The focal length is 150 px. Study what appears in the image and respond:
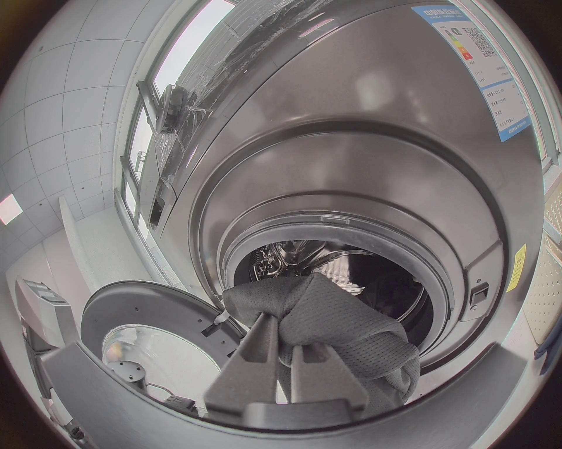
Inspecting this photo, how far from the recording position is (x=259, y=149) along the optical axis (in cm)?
11.3

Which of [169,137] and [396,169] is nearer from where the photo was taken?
[396,169]

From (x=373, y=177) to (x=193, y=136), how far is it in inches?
6.44

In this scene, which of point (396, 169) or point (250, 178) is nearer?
point (396, 169)

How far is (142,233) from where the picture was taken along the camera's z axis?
8.153 feet

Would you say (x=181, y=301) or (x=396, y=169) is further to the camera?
(x=181, y=301)

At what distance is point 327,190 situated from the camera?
11.0 centimetres

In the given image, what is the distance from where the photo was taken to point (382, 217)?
0.320 ft

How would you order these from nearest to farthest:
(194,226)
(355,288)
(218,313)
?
(194,226) < (218,313) < (355,288)

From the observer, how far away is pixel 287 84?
0.079 meters

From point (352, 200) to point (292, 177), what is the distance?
1.93 inches

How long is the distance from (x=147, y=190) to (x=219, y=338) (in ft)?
1.044

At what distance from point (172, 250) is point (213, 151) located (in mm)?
260

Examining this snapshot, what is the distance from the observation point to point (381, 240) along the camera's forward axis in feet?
0.324

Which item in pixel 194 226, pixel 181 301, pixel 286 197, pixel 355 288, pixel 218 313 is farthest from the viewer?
pixel 355 288

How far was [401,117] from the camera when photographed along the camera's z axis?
0.062 meters

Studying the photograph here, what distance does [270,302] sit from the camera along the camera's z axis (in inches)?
2.96

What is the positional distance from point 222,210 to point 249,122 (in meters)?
0.101

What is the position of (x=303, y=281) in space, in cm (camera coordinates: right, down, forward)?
(1.2, 3.1, 7.9)

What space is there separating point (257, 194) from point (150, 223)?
0.296 meters

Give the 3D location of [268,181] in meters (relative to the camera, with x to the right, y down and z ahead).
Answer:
(-0.011, -0.036, 0.127)

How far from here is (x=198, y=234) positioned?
0.207 m

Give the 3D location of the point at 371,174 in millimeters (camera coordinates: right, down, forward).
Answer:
(61, -33, 89)
